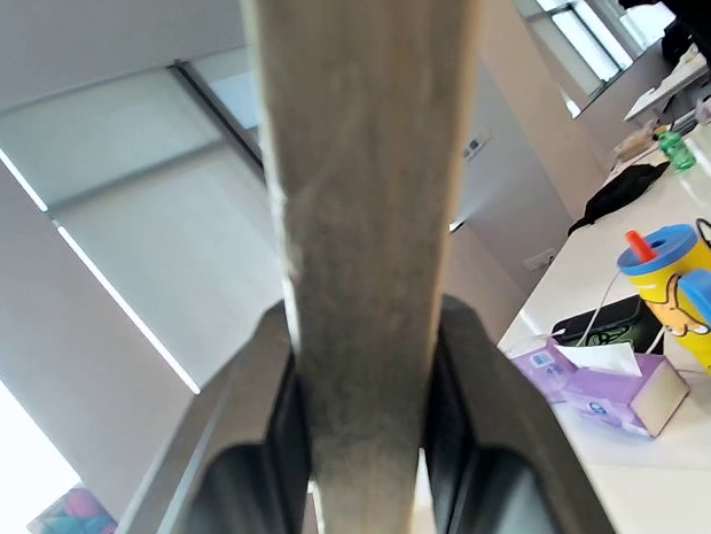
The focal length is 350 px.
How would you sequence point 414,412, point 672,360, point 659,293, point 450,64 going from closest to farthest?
point 450,64 → point 414,412 → point 659,293 → point 672,360

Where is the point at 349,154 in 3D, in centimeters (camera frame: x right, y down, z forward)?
(-0.1, -1.6, 5.1)

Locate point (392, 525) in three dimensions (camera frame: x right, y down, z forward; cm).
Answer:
(0.9, 6.5, 8.5)

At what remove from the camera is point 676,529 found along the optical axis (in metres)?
0.322

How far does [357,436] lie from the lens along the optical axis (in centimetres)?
6.9

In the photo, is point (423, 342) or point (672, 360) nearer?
point (423, 342)

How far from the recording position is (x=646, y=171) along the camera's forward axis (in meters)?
1.150

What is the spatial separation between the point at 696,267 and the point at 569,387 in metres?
0.248

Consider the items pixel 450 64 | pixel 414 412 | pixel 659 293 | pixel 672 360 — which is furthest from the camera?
pixel 672 360

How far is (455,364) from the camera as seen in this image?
61mm

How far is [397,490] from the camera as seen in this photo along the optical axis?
0.256ft

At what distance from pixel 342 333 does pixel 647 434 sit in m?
0.567

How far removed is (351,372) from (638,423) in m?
0.547

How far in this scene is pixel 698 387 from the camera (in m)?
0.441

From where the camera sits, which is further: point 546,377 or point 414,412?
point 546,377

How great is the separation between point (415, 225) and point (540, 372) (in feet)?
2.096

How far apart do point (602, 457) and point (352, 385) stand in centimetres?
56.7

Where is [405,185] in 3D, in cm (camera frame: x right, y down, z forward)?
(0.7, -1.2, 5.2)

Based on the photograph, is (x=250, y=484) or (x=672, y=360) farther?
(x=672, y=360)

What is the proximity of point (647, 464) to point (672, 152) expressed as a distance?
1059 mm

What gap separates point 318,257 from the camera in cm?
5.7

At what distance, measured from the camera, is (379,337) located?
6.0 centimetres

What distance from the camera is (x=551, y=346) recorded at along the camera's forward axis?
0.567 metres
